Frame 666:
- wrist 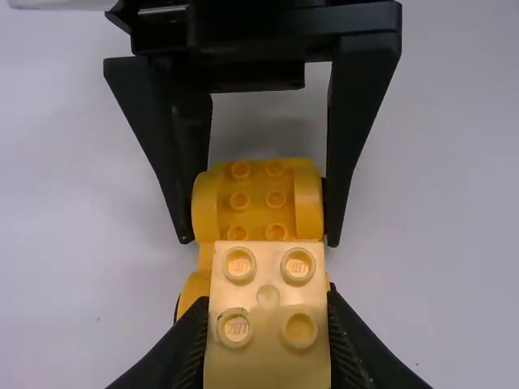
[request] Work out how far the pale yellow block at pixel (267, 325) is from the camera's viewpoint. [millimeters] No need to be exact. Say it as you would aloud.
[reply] eighty-two millimetres
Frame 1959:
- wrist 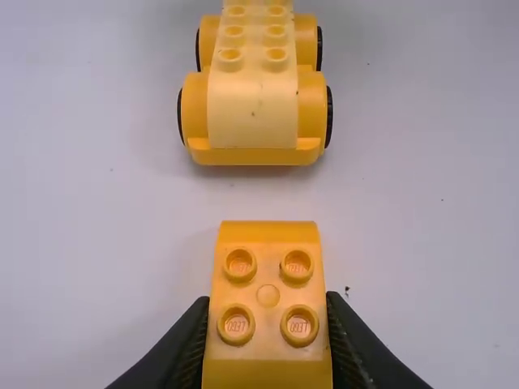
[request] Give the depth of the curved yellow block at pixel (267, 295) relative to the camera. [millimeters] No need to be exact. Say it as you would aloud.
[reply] eighty-six millimetres
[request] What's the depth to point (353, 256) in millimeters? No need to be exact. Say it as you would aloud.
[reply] one hundred fourteen millimetres
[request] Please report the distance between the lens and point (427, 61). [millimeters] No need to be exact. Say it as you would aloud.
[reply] one hundred eighty-two millimetres
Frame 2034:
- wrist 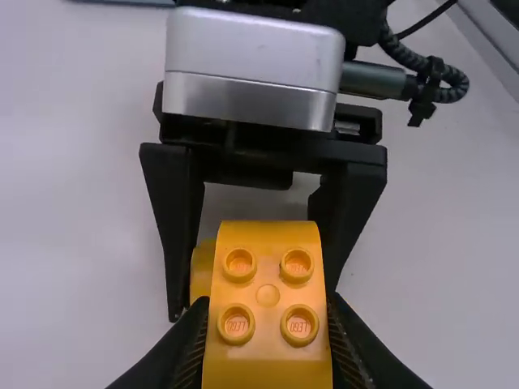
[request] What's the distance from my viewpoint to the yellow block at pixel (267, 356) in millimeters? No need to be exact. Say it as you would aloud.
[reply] seventy-eight millimetres
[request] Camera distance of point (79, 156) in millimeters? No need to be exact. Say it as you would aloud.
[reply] two hundred nineteen millimetres
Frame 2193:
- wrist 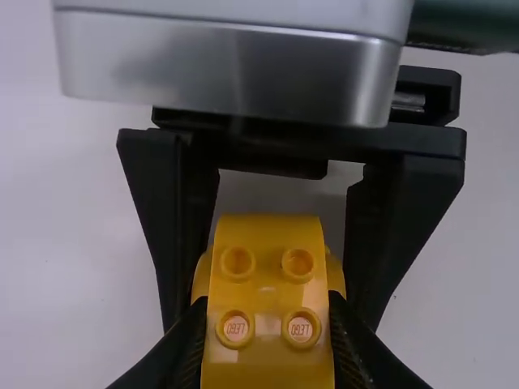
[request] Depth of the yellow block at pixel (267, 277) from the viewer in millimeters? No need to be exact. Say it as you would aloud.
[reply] eighty-eight millimetres
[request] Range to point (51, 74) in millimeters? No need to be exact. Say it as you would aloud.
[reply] two hundred fourteen millimetres
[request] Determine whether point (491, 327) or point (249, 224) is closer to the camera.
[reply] point (249, 224)
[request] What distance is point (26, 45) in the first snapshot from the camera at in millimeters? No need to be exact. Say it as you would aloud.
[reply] two hundred thirty-seven millimetres
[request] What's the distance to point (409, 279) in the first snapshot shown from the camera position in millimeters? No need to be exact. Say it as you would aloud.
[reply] one hundred forty-three millimetres
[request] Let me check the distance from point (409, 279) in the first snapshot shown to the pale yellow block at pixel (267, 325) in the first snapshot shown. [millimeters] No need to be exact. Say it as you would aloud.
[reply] eighty-nine millimetres
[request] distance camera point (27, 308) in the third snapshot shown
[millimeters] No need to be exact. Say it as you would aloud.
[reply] one hundred fifty-seven millimetres
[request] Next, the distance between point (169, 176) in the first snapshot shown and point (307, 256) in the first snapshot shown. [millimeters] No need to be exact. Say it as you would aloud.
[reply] sixty-eight millimetres
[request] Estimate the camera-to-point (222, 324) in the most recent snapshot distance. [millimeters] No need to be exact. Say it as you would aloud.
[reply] eighty millimetres
